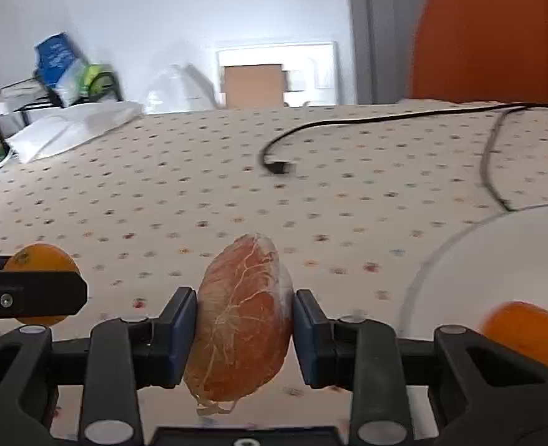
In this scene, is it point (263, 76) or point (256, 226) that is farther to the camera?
point (263, 76)

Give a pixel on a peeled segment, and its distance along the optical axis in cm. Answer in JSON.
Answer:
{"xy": [242, 328], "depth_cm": 12.6}

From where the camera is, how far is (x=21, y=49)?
6.214ft

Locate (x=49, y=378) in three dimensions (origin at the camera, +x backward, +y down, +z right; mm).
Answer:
(-80, 31, -43)

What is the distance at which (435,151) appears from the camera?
0.397 metres

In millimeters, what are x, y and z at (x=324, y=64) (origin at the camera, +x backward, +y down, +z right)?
(-1663, -586, 192)

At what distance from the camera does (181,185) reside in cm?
39.9

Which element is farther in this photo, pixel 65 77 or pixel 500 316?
pixel 65 77

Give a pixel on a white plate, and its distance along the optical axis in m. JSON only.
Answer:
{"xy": [547, 237], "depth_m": 0.233}

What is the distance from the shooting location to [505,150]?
1.260 ft

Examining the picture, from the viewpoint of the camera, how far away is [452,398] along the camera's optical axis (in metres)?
0.074

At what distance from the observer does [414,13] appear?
149.1cm

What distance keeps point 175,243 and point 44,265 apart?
5.77 inches

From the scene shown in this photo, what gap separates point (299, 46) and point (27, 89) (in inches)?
47.49

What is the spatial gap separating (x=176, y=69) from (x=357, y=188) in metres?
1.456

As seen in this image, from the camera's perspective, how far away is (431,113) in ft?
1.531

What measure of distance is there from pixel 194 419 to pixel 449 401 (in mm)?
157

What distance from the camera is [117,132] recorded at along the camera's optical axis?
20.82 inches

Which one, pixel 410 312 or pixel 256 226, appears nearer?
pixel 410 312
